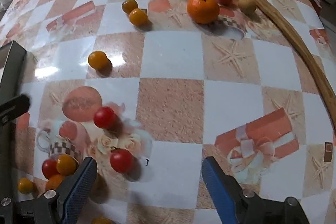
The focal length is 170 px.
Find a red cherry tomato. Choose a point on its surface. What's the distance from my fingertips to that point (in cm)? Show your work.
Where the fingertips would meet: at (150, 162), depth ≈ 12.9 cm
Red cherry tomato: at (121, 160), depth ≈ 14.0 cm
Forward = object depth − fingertip depth = 14.0 − 12.9 = 1.1 cm
Right of the fingertips ≈ -2.4 cm
Down from the fingertips ≈ 0.2 cm
Straight-line distance = √(forward² + right² + down²) = √(1.1² + (-2.4)² + 0.2²) = 2.6 cm
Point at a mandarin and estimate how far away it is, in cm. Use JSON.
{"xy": [202, 5], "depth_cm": 15.0}
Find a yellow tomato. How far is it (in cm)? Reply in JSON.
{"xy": [97, 60], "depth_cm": 16.9}
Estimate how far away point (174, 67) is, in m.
0.170
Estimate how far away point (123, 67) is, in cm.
17.9
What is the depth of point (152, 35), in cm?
18.3
